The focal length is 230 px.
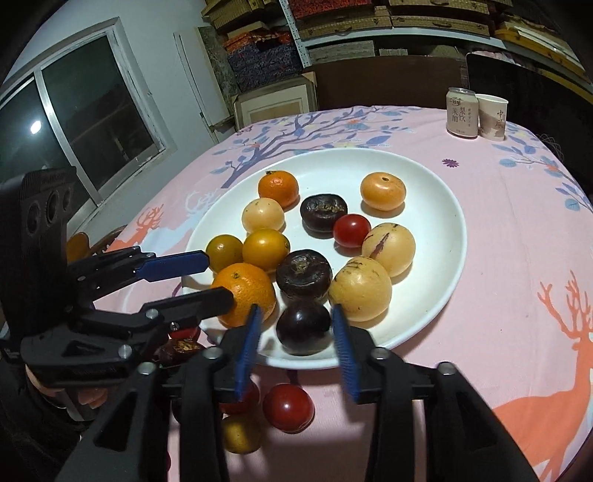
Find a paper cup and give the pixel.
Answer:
[490, 117]

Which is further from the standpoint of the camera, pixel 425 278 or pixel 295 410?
pixel 425 278

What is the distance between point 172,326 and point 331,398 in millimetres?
104

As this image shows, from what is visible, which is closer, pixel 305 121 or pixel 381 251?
pixel 381 251

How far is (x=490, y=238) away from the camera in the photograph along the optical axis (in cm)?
15.9

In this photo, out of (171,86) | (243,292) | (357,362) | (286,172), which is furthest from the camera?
(171,86)

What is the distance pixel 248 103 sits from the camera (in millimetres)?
1308

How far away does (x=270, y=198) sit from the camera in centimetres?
23.8

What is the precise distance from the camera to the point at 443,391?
0.052 metres

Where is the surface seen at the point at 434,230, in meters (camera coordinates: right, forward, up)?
(0.115, 0.169, 0.019)

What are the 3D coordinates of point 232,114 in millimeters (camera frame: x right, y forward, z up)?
(-493, 1434, 1038)

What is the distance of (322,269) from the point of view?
15.9 centimetres

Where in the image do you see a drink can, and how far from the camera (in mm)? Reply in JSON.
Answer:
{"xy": [460, 112], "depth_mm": 267}

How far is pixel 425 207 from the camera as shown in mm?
189

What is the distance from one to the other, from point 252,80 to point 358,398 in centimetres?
182.5

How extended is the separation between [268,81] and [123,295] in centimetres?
161.4

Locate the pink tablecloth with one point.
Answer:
(519, 260)

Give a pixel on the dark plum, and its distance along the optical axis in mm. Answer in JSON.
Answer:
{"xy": [303, 326], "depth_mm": 118}

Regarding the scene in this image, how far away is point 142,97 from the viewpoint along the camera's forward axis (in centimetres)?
91.2

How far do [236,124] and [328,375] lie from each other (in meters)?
1.752

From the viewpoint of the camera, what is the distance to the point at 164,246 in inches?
11.67
